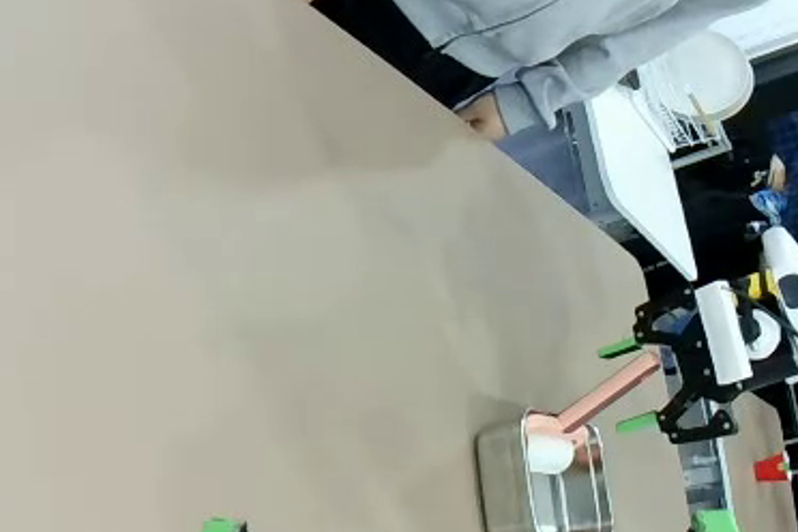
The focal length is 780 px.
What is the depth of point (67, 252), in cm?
37.9
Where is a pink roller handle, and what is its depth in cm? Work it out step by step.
Location: (644, 365)
Edges: (561, 427), (658, 355)
Apparent span = √((658 - 561)² + (427 - 355)²) = 121 px
Actual span ≈ 11.2 cm
Distance = focal length · actual span / apparent span = 780 · 11.2 / 121 = 72.2 cm
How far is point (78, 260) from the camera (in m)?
0.384
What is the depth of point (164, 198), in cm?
44.9
